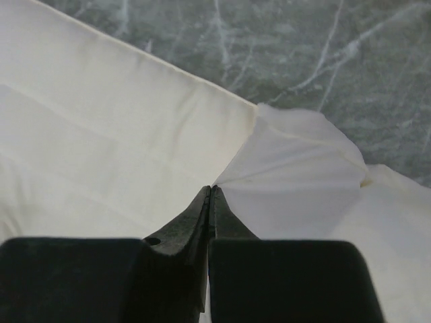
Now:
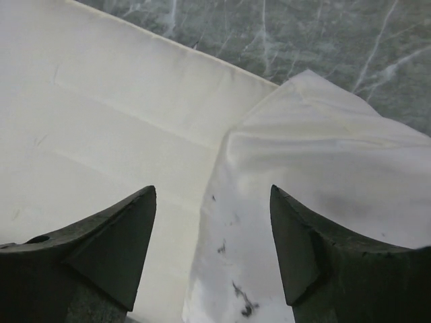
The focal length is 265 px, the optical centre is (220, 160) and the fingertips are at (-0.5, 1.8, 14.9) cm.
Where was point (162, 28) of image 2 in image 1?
[115, 25]
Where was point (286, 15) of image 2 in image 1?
[240, 0]
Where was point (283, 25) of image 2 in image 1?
[238, 10]
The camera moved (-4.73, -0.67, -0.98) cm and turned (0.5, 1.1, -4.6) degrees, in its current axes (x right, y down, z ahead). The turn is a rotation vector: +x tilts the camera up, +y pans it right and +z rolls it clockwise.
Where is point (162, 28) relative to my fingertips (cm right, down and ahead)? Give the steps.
Match in image 1: (115, 25)
Lens distortion: small
Without the rotation = (115, 25) rotated by (-0.5, -1.1, 4.6) degrees = (121, 19)
Parallax in x = 121 - 162 = -41 px
Pixels from centre = 121 - 220 = -99 px
Depth = (focal length * move right - pixels from centre * move ahead) / parallax = (265 * (-4.73) - (-99) * (-0.98)) / (-41) = (-1253.45 - 97.02) / (-41) = -1350.47 / (-41) = 32.9 cm
Right of the camera = (x - centre x) * depth / focal length = (162 - 220) * 32.9 / 265 = -7.2 cm
Down from the camera = (y - centre y) * depth / focal length = (28 - 160) * 32.9 / 265 = -16.4 cm
From the fingertips = (right, down, depth) - fingertips = (-7.2, -16.4, 32.9) - (-0.5, 1.8, 14.9) = (-6.7, -18.2, 18.0) cm
Between the fingers? no
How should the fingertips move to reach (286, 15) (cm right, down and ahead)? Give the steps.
Match in image 1: (240, 0)
Lens distortion: small
Without the rotation = (240, 0) rotated by (-0.5, -1.1, 4.6) degrees = (247, 5)
Parallax in x = 247 - 286 = -39 px
Pixels from centre = 247 - 220 = 27 px
Depth = (focal length * move right - pixels from centre * move ahead) / parallax = (265 * (-4.73) - 27 * (-0.98)) / (-39) = (-1253.45 - (-26.46)) / (-39) = -1226.99 / (-39) = 31.5 cm
Right of the camera = (x - centre x) * depth / focal length = (286 - 220) * 31.5 / 265 = 7.8 cm
Down from the camera = (y - centre y) * depth / focal length = (15 - 160) * 31.5 / 265 = -17.2 cm
From the fingertips = (right, down, depth) - fingertips = (7.8, -17.2, 31.5) - (-0.5, 1.8, 14.9) = (8.3, -19.0, 16.6) cm
Between the fingers? no
